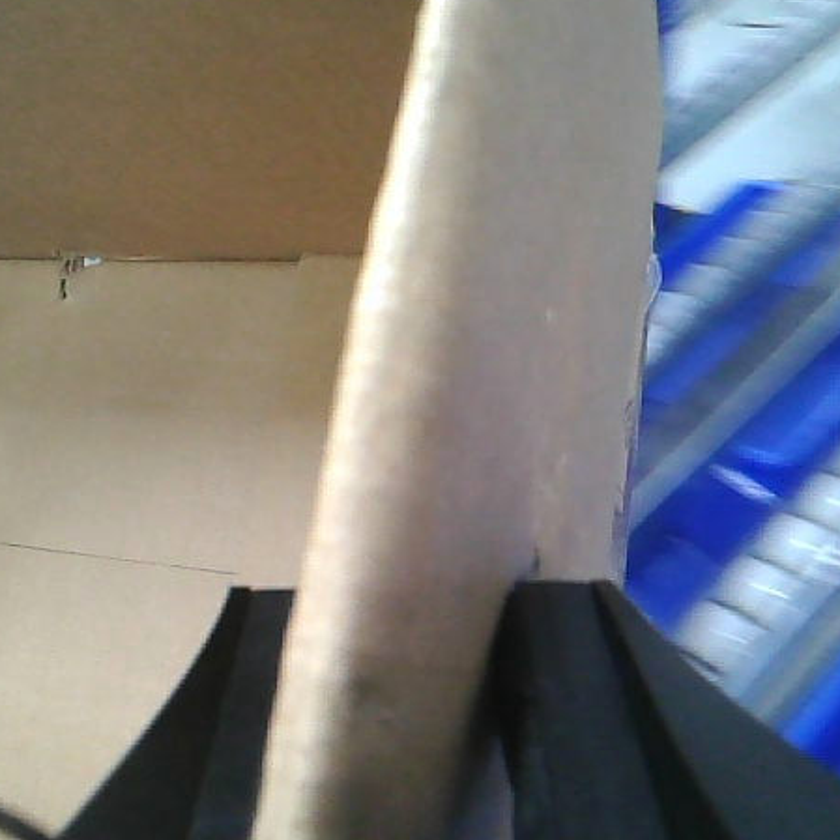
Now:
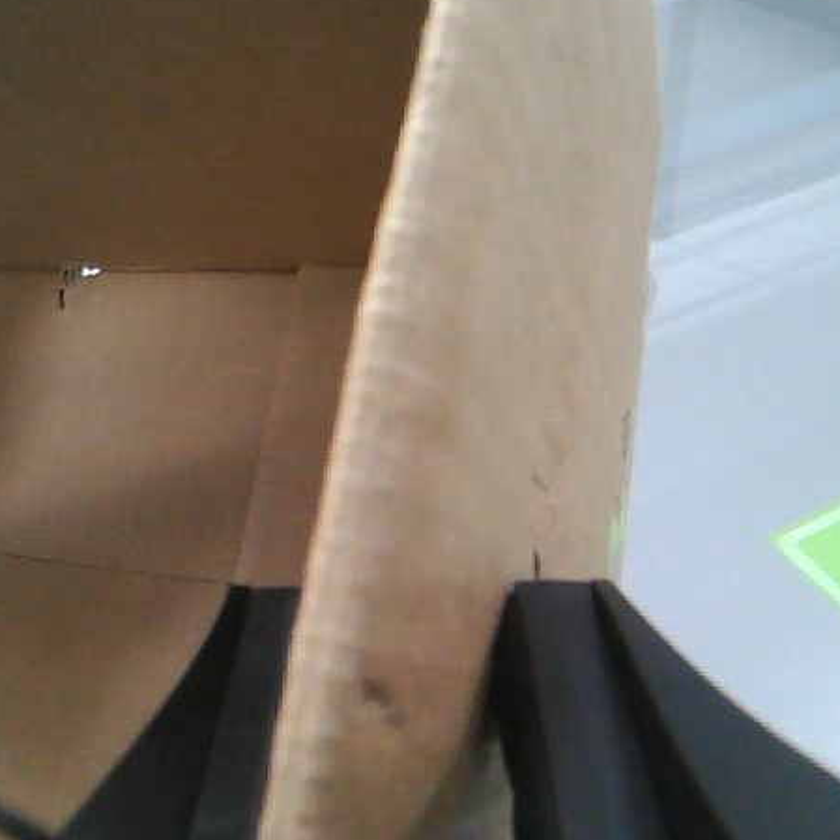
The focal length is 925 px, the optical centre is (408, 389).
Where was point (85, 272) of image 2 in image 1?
[86, 262]
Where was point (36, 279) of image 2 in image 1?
[37, 270]
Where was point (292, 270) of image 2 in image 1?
[294, 259]
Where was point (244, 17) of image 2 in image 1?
[250, 13]
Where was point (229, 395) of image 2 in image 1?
[234, 388]
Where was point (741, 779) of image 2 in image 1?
on the gripper
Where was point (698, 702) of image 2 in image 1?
on the gripper
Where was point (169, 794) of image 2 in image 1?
on the gripper
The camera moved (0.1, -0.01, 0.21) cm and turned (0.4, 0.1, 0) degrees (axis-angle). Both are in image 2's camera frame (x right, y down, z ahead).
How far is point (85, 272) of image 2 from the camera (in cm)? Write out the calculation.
Same point in image 1: (86, 262)
Lens distortion: small
Corrected for the turn = (86, 262) rotated by (-0.4, -0.1, 0) degrees = (84, 268)
Parallax in y = 268 - 272 = -4 px, too small to triangulate
Depth: about 39.1 cm
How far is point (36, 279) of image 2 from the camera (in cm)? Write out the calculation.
Same point in image 1: (37, 270)
Lens distortion: small
Corrected for the turn = (37, 270) rotated by (-0.4, -0.1, 0) degrees = (35, 276)
Parallax in y = 276 - 279 = -3 px, too small to triangulate
Depth: about 40.3 cm
